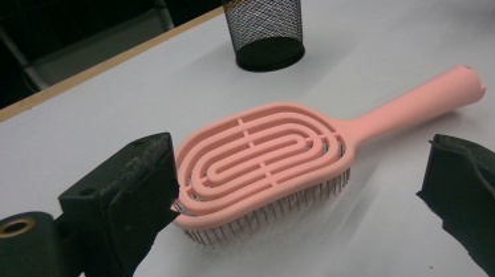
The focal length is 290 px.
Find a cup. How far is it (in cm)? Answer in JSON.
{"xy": [264, 23], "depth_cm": 29.2}
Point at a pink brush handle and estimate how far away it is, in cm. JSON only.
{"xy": [454, 89], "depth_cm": 19.8}
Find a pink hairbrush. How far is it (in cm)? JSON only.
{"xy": [264, 162], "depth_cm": 16.7}
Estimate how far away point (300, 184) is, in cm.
14.9
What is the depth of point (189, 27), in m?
0.53
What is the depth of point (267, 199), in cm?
14.5
